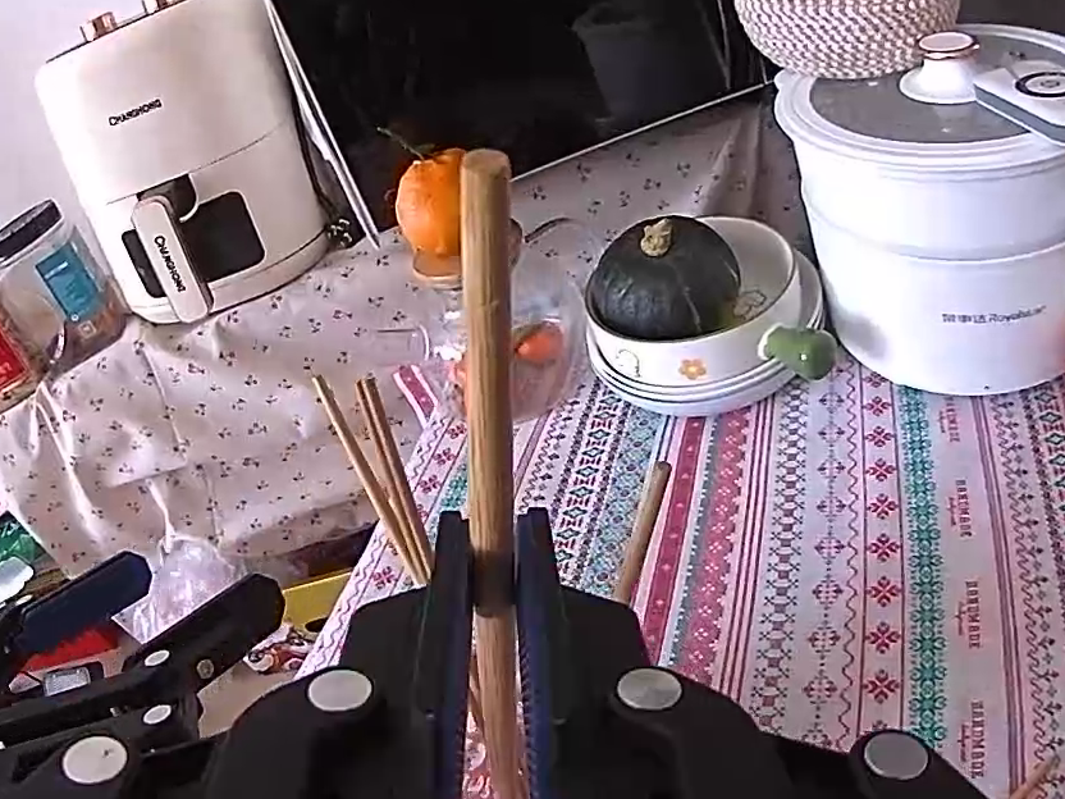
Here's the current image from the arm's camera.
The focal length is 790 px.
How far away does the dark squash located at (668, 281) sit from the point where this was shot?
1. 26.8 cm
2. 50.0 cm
2
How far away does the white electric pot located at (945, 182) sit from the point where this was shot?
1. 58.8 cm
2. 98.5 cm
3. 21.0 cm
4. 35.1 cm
4
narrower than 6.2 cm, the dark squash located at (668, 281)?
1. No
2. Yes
1
